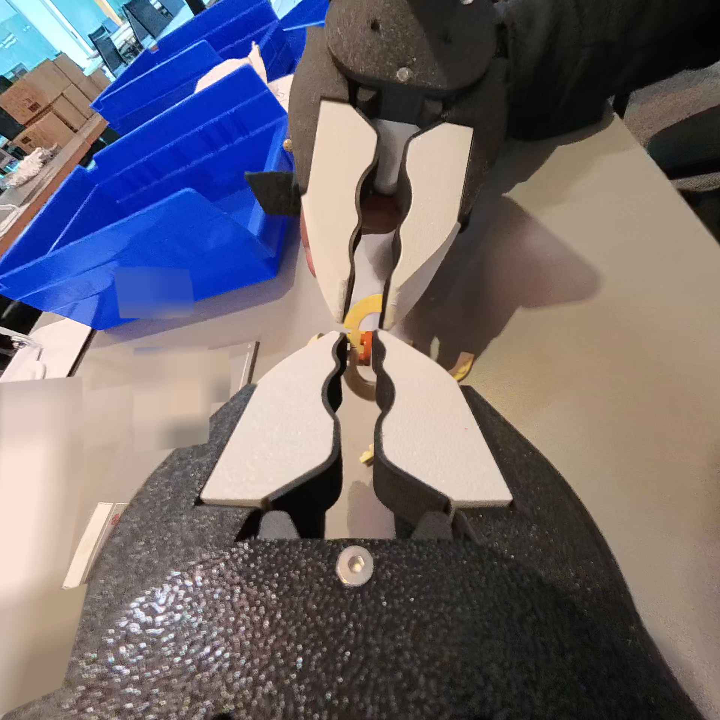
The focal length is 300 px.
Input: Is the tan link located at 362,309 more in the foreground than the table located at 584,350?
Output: Yes.
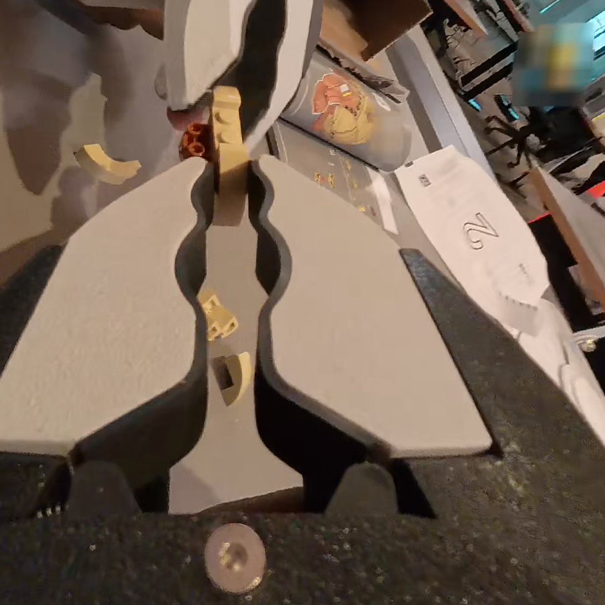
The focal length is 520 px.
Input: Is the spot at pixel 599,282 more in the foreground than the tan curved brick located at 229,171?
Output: No.
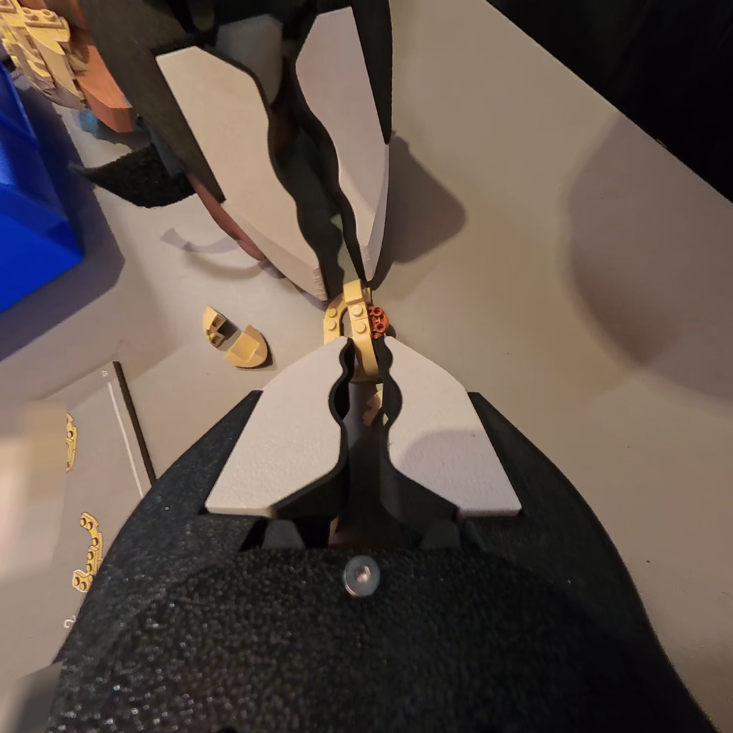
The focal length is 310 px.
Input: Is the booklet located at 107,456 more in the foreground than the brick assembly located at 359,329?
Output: No.
